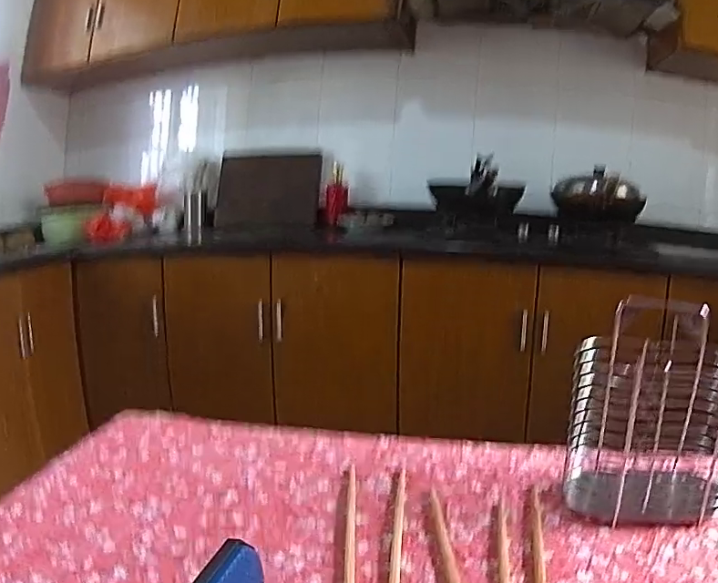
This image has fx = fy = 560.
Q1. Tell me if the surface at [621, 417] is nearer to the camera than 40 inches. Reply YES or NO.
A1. YES.

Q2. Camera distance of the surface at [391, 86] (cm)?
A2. 203.0 centimetres.

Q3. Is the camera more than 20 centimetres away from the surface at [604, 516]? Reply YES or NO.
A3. YES.

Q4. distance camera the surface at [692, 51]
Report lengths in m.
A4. 1.480 metres.

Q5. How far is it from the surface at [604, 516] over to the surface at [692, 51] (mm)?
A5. 1706 millimetres.

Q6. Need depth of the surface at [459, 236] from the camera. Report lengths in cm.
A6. 165.4 centimetres.

